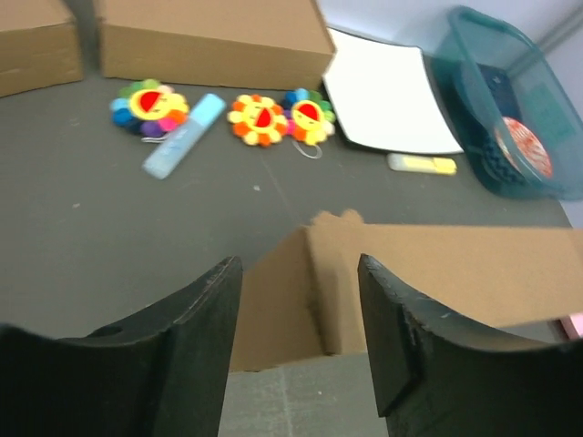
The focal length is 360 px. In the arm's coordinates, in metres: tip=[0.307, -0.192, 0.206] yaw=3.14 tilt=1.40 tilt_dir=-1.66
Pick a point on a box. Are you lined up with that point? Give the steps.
Box: pixel (39, 41)
Spot straight below the gripper: (203, 341)
Offset right in the picture ≈ -0.178 m
Offset up in the picture ≈ 0.216 m
Picture right, in the arm's axes = (cos(yaw), sin(yaw)) = (cos(3.14), sin(3.14)) = (-1.000, 0.002)
Picture up, in the arm's axes = (-sin(yaw), cos(yaw)) = (-0.002, -1.000)
Move = offset right × picture right + offset up × picture up = -0.178 × (-1.000, 0.002) + 0.216 × (-0.002, -1.000) = (0.178, -0.216) m
New position = tip + move = (0.307, -0.192) + (0.178, -0.216) = (0.485, -0.408) m
Length of the move = √(0.178² + (-0.216)²) = 0.280 m
Lined up (within 0.02 m)? 0.280 ≥ 0.02, so no
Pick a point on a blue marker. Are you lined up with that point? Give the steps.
Blue marker: pixel (168, 154)
Spot straight below the gripper: (203, 341)
Offset right in the picture ≈ -0.059 m
Offset up in the picture ≈ 0.164 m
Picture right, in the arm's axes = (cos(yaw), sin(yaw)) = (cos(3.14), sin(3.14)) = (-1.000, 0.002)
Picture up, in the arm's axes = (-sin(yaw), cos(yaw)) = (-0.002, -1.000)
Move = offset right × picture right + offset up × picture up = -0.059 × (-1.000, 0.002) + 0.164 × (-0.002, -1.000) = (0.059, -0.164) m
New position = tip + move = (0.307, -0.192) + (0.059, -0.164) = (0.366, -0.356) m
Length of the move = √(0.059² + (-0.164)²) = 0.174 m
Lined up (within 0.02 m)? 0.174 ≥ 0.02, so no
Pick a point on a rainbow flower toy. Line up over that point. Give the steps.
Rainbow flower toy: pixel (147, 108)
Spot straight below the gripper: (203, 341)
Offset right in the picture ≈ -0.089 m
Offset up in the picture ≈ 0.207 m
Picture right, in the arm's axes = (cos(yaw), sin(yaw)) = (cos(3.14), sin(3.14)) = (-1.000, 0.002)
Picture up, in the arm's axes = (-sin(yaw), cos(yaw)) = (-0.002, -1.000)
Move = offset right × picture right + offset up × picture up = -0.089 × (-1.000, 0.002) + 0.207 × (-0.002, -1.000) = (0.089, -0.207) m
New position = tip + move = (0.307, -0.192) + (0.089, -0.207) = (0.396, -0.399) m
Length of the move = √(0.089² + (-0.207)²) = 0.225 m
Lined up to begin with (within 0.02 m)? 0.225 ≥ 0.02, so no
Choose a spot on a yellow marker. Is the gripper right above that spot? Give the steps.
Yellow marker: pixel (402, 163)
Spot straight below the gripper: (203, 341)
Offset right in the picture ≈ 0.231 m
Offset up in the picture ≈ 0.246 m
Picture right, in the arm's axes = (cos(yaw), sin(yaw)) = (cos(3.14), sin(3.14)) = (-1.000, 0.002)
Picture up, in the arm's axes = (-sin(yaw), cos(yaw)) = (-0.002, -1.000)
Move = offset right × picture right + offset up × picture up = 0.231 × (-1.000, 0.002) + 0.246 × (-0.002, -1.000) = (-0.231, -0.246) m
New position = tip + move = (0.307, -0.192) + (-0.231, -0.246) = (0.076, -0.438) m
Length of the move = √((-0.231)² + (-0.246)²) = 0.337 m
Lined up (within 0.02 m)? 0.337 ≥ 0.02, so no
